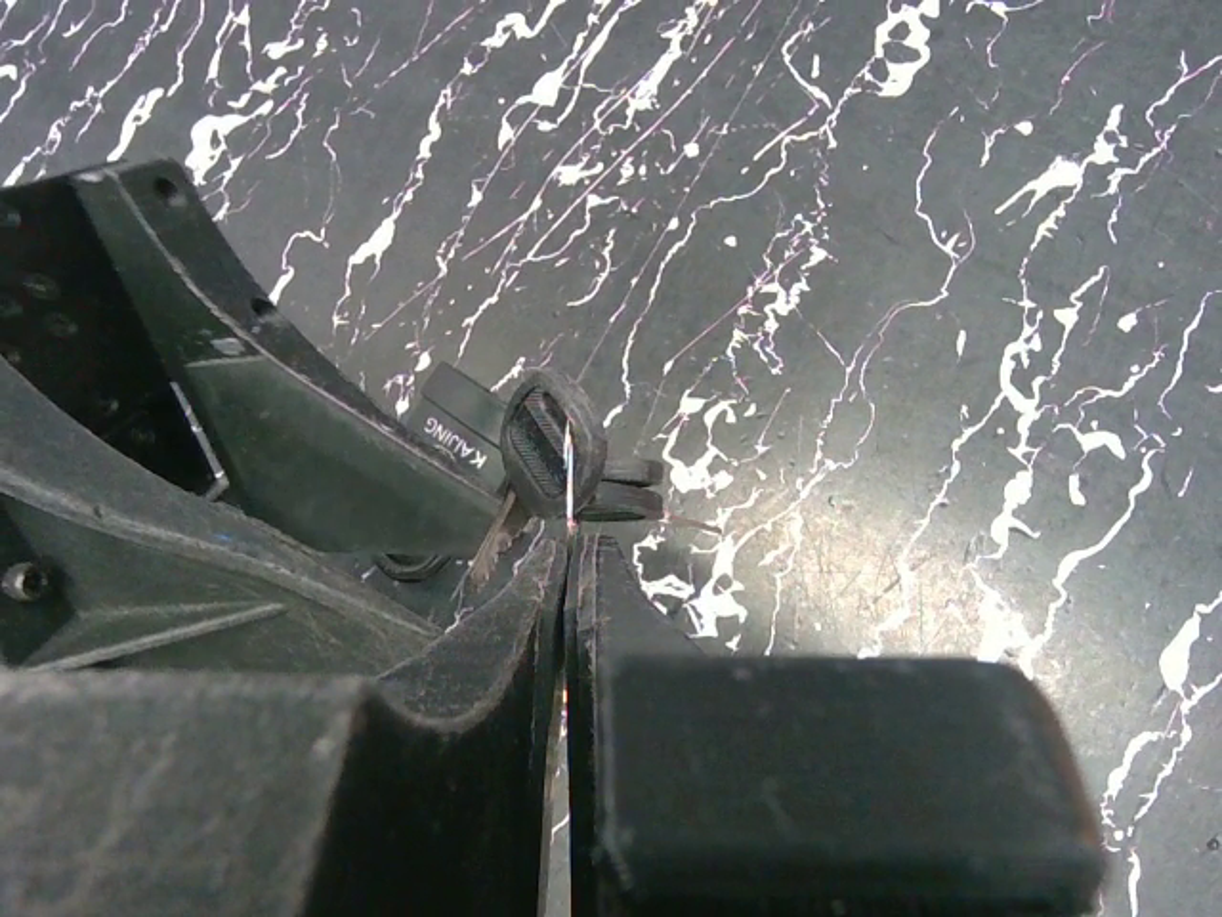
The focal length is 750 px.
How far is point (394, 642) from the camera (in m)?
0.145
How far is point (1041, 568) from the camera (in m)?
0.271
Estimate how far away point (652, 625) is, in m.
0.095
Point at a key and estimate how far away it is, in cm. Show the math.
Position in the image: (554, 440)
Opposite edges: (506, 477), (592, 496)
Size in pixels = sqrt((592 - 506)^2 + (496 - 477)^2) = 88 px
True size ≈ 1.7 cm
Distance from the camera = focal length * true size / size in pixels = 750 * 1.7 / 88 = 14.5 cm
